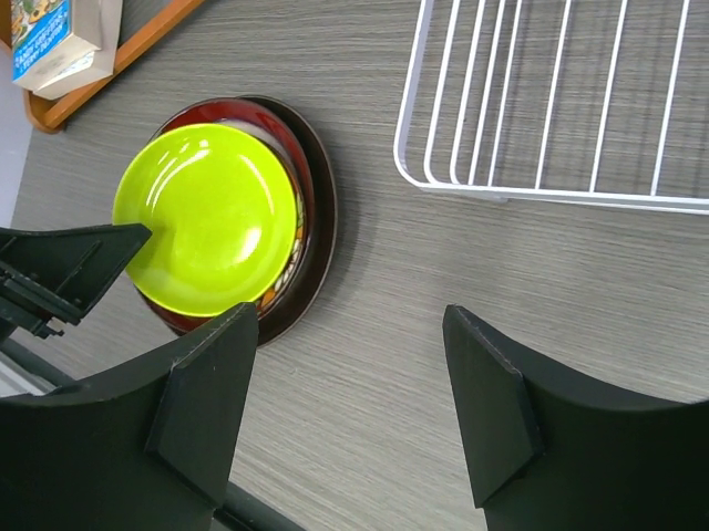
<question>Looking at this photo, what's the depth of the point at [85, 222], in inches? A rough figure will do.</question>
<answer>20 in</answer>
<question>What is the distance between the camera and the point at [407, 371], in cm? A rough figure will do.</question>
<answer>32 cm</answer>
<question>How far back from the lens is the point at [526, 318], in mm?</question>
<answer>283 mm</answer>
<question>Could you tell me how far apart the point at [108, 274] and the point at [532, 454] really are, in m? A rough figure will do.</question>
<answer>0.32 m</answer>
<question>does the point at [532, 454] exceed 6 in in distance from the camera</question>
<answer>no</answer>
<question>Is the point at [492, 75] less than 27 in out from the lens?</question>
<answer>yes</answer>
